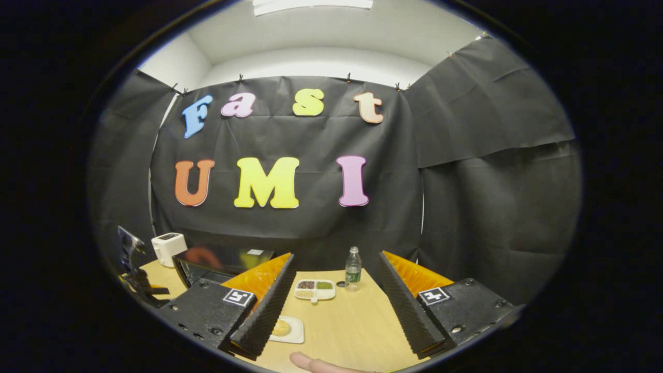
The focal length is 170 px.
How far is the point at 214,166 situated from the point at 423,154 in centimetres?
125.7

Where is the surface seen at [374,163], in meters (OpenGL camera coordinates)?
(0.238, 0.167, -0.922)

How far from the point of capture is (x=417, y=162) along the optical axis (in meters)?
0.947

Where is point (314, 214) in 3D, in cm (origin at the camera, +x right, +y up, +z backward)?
(-9.6, -14.7, -85.1)

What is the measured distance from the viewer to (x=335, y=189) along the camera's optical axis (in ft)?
2.903

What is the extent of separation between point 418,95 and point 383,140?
51.5 cm

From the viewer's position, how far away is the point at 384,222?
90.8 centimetres

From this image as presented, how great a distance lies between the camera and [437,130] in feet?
2.475

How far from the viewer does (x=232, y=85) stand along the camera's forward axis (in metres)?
0.813

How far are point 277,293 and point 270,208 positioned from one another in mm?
793

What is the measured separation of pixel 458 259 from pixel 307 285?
72.3cm

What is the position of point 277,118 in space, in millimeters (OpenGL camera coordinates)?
(-338, 490, -891)

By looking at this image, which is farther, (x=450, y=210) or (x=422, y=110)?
(x=422, y=110)

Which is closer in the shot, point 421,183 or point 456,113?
point 456,113

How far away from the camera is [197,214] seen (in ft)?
2.360

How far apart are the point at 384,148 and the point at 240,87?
3.743 feet

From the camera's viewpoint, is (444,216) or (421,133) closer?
(444,216)

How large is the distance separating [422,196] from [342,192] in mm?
502

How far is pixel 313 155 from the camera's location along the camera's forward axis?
0.900 metres

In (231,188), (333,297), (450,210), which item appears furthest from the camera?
(231,188)

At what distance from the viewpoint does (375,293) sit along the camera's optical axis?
530mm

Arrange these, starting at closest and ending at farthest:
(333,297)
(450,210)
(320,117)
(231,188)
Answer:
1. (333,297)
2. (450,210)
3. (231,188)
4. (320,117)

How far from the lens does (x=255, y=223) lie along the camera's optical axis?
31.18 inches
